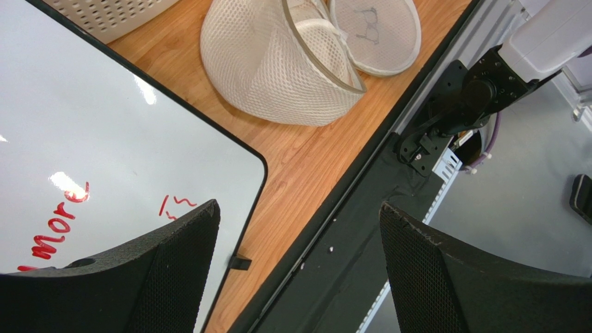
Is the tool tip left of the whiteboard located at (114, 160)? no
how far away is the whiteboard from the camera in this shot
I need it in cm. A rough figure will do. about 22 centimetres
